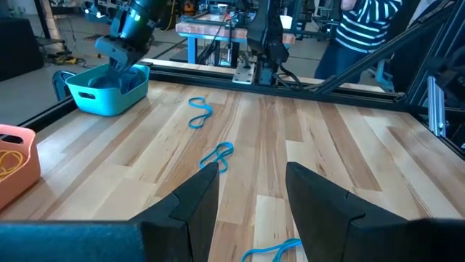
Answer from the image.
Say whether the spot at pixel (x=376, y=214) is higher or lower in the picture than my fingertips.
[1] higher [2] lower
2

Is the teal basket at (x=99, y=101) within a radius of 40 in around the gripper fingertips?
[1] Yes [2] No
1

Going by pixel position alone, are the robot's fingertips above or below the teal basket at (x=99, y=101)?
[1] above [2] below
2

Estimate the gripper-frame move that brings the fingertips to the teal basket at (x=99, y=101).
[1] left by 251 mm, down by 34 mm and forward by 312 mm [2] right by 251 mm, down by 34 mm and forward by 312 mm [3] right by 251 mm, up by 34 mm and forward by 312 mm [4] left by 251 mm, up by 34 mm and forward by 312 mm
1

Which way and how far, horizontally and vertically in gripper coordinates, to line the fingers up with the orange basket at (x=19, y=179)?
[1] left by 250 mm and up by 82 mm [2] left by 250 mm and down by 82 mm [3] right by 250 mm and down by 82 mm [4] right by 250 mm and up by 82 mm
2

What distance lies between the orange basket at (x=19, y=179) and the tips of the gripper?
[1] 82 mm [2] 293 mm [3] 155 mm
2

